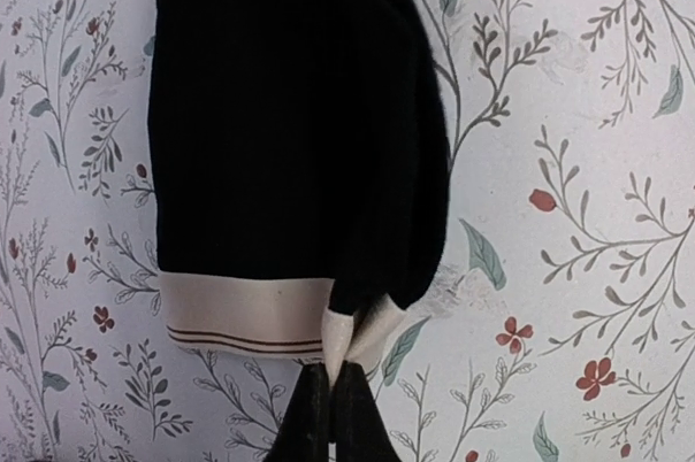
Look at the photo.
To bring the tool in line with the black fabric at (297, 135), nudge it left.
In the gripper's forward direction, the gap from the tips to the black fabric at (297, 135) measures 8.5 cm.
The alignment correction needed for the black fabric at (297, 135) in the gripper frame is 1.4 cm left and 3.7 cm up.
